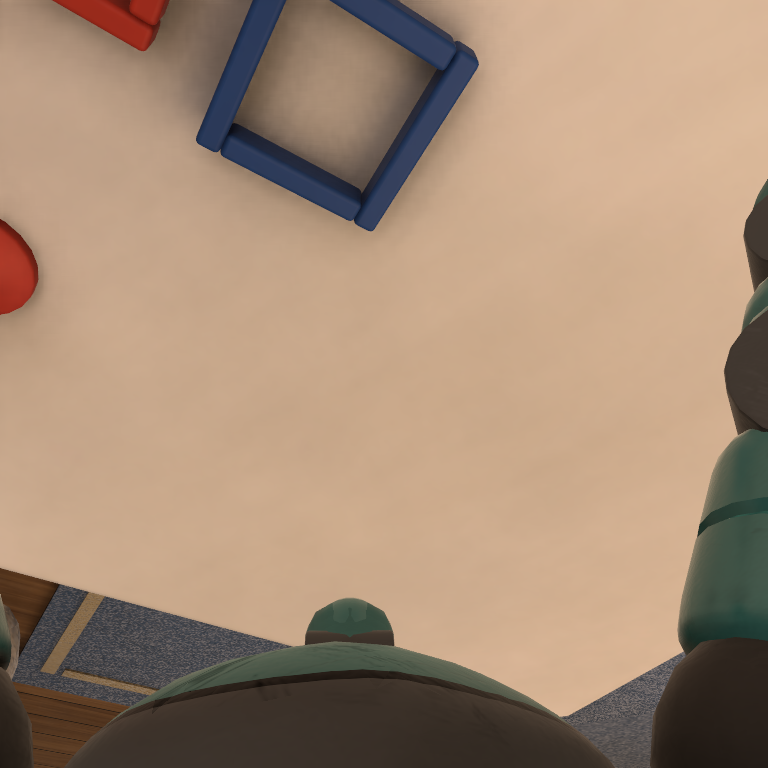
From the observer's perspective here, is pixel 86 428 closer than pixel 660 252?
No

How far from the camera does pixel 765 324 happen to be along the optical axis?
7.8cm

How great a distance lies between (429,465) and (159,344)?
0.521 feet

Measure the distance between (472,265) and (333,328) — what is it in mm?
70

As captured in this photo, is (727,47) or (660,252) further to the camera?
(660,252)

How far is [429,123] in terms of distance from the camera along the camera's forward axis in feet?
0.78

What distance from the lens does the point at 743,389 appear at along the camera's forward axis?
0.243 feet

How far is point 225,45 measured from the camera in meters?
0.24

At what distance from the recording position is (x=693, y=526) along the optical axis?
429 millimetres

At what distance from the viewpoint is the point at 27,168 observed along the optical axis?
0.26 metres

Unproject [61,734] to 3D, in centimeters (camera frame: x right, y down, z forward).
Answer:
(-110.8, 120.4, 235.1)

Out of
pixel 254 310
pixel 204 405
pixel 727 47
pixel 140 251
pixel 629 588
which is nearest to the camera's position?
pixel 727 47

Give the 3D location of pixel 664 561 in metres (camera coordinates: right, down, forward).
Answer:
(0.186, 0.118, 0.454)

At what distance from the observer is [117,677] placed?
6.688ft

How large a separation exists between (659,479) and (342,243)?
238mm

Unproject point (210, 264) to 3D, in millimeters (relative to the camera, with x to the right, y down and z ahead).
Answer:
(-75, -51, 295)

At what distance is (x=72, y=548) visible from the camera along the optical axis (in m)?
0.43

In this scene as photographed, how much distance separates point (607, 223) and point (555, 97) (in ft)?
0.20

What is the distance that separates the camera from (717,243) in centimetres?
29.5

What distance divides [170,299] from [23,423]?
4.65 inches

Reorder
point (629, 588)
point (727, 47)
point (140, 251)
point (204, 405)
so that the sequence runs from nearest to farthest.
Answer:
point (727, 47)
point (140, 251)
point (204, 405)
point (629, 588)

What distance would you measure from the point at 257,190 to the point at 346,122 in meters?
0.04

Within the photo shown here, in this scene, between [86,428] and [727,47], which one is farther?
[86,428]
